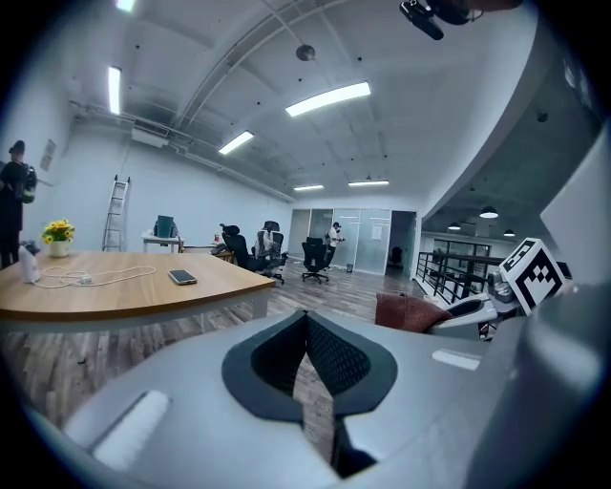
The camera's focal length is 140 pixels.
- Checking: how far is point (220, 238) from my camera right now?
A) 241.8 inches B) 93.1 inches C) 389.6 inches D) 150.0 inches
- B
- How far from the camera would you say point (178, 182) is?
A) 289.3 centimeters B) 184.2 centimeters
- A
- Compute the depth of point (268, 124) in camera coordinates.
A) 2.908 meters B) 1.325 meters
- A
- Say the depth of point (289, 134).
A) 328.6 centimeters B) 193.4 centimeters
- A
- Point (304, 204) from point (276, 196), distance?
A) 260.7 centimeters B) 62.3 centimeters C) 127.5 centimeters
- C
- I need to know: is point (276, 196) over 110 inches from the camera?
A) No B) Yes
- B
